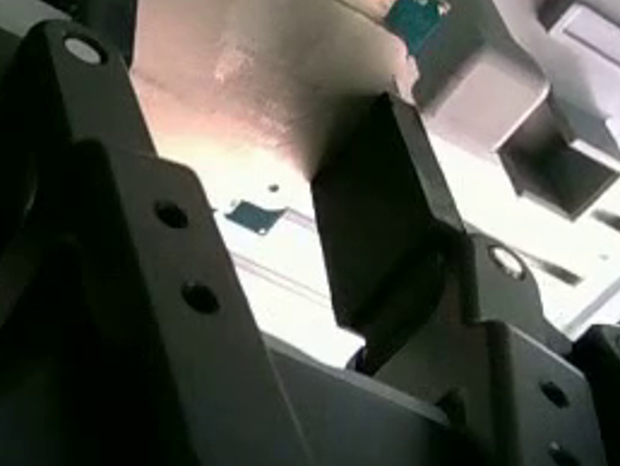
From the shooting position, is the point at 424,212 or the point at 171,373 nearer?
the point at 171,373

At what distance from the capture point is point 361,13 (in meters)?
0.142

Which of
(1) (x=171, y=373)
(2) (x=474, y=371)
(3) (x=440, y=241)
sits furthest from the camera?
(3) (x=440, y=241)

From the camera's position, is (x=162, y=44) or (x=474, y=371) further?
(x=162, y=44)

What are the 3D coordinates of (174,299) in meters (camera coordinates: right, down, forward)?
(-0.011, 0.005, 0.077)

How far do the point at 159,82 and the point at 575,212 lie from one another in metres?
0.333

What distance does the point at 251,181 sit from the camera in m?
0.154

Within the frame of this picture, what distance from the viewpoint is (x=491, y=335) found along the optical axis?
0.342ft

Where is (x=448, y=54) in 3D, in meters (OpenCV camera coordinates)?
(0.040, -0.053, 0.283)

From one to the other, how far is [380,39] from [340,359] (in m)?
0.419

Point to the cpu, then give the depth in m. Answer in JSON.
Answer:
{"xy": [263, 51], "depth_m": 0.143}

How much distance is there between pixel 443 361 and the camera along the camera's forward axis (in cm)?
11.0

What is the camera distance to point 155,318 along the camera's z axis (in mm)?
74

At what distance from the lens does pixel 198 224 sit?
0.087m

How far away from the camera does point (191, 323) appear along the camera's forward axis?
0.076m

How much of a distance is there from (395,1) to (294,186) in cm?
3.4

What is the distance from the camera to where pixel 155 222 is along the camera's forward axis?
0.083 m

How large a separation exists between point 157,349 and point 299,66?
8.2 cm
